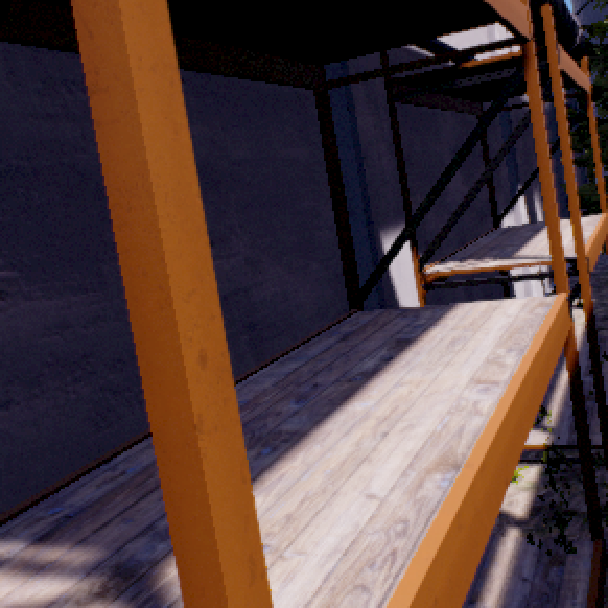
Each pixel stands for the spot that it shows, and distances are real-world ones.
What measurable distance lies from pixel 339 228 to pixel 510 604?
125 inches

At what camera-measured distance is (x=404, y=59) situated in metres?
7.97

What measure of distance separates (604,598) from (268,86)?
4.64m

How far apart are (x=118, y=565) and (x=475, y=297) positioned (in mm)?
8284

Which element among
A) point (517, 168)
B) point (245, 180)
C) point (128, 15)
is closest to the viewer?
point (128, 15)

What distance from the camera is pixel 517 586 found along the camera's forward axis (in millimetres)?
5097

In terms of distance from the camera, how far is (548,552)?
537 cm

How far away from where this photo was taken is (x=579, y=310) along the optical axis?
1373cm

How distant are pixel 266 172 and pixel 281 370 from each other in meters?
1.53

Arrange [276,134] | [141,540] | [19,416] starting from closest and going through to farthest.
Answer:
[141,540] < [19,416] < [276,134]

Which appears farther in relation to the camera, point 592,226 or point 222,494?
point 592,226

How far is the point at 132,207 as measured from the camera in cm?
105

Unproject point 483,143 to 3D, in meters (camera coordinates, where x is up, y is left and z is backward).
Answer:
(2.79, -3.11, -11.01)

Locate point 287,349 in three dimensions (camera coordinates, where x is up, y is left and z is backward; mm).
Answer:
(-301, 97, -4876)

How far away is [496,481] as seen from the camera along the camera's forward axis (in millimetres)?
2640

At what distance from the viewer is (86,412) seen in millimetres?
3439

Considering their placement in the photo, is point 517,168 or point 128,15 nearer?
point 128,15

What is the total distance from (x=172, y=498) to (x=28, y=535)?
6.13 ft

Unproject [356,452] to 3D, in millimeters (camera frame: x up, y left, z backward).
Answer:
(-600, -231, -2864)

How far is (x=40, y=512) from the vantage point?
2.93 meters

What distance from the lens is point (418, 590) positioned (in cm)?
184

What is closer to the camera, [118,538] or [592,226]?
[118,538]

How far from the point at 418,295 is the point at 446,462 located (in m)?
4.98
